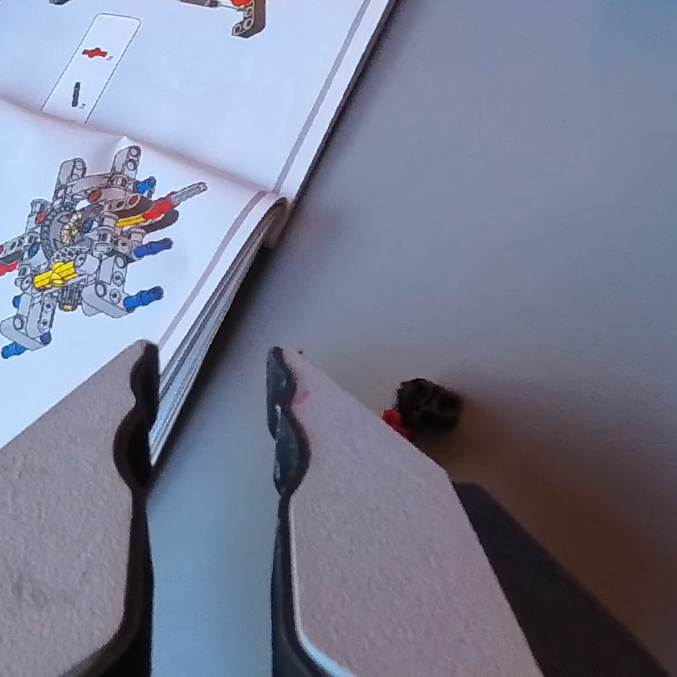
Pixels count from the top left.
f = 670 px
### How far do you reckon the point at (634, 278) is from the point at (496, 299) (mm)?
36 millimeters

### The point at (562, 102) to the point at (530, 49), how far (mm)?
24 millimeters

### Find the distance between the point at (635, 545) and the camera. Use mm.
169 millimeters

